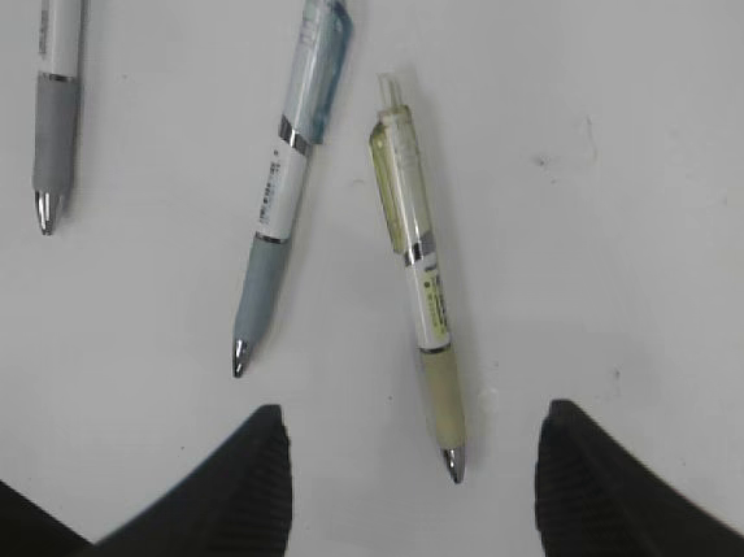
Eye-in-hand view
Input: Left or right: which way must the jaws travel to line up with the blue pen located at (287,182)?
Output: Left
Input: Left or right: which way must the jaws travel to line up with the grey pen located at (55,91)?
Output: Left
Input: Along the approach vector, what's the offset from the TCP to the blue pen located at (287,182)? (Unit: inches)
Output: 4.5 in
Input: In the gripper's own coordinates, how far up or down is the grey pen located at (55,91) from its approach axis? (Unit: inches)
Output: Up by 1.7 in
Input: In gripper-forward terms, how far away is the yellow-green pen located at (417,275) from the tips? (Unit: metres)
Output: 0.105 m
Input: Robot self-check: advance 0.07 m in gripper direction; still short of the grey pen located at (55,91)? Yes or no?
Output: Yes
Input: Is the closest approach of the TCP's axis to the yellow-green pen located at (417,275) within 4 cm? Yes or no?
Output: Yes
